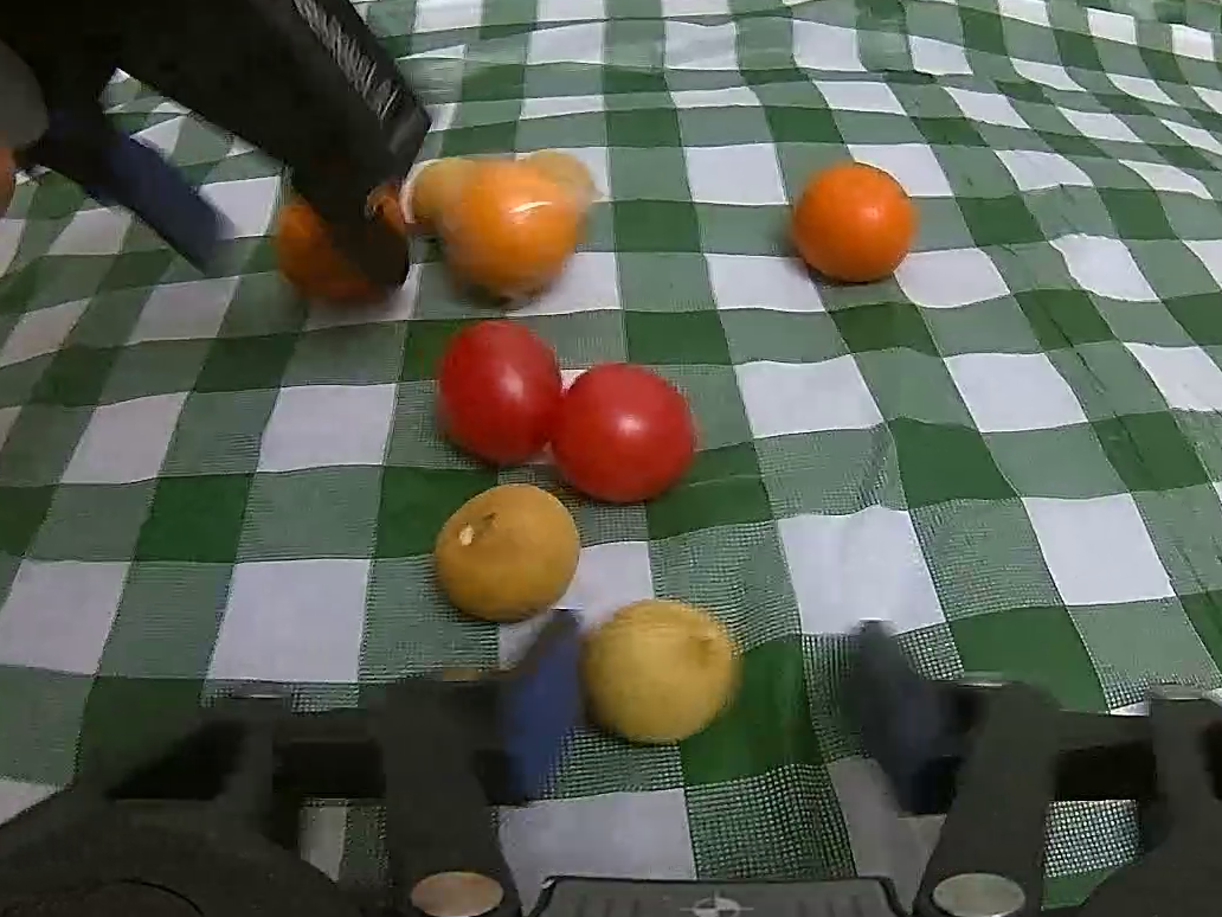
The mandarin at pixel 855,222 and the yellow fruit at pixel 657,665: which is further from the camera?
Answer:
the mandarin
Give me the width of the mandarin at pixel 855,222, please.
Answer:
3.5 centimeters
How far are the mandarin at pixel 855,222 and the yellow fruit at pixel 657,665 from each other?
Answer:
15.5 centimeters
